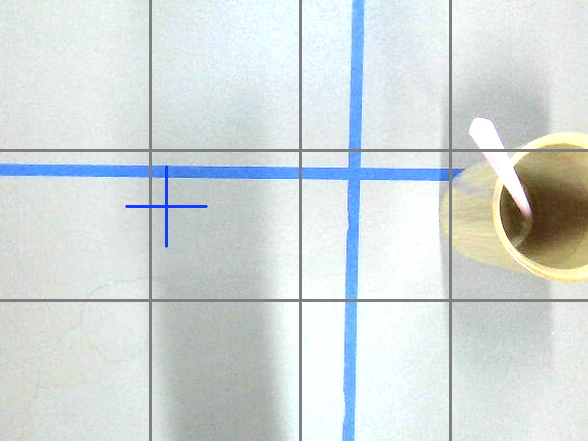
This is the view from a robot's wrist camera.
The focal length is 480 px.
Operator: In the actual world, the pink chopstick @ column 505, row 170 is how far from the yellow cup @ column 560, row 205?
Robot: 12.1cm
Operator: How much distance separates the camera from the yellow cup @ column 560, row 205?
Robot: 33.1cm
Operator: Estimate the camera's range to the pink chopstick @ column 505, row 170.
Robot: 24.1cm
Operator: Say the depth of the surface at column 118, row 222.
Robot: 40.2cm
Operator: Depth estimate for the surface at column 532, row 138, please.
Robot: 38.0cm
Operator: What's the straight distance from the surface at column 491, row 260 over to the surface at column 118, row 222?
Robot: 29.3cm
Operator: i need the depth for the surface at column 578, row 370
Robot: 37.6cm
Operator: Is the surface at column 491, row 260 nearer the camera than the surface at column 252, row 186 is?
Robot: yes
